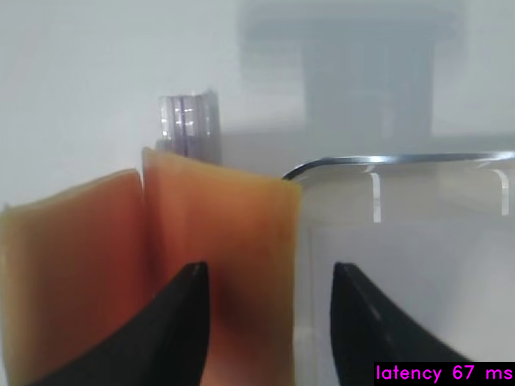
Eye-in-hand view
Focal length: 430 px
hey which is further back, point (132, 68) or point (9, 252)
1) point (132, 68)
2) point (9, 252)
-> 1)
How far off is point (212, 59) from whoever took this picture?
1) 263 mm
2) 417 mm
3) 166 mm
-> 3)
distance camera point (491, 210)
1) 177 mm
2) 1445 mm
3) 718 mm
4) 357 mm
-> 1)
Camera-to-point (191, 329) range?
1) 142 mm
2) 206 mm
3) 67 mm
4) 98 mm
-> 4)
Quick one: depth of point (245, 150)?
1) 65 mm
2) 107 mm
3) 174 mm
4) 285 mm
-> 3)
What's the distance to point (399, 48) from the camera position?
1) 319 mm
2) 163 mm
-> 2)
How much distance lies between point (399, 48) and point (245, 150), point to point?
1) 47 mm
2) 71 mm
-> 2)
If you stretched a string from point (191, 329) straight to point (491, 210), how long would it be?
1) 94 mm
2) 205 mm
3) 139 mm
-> 3)
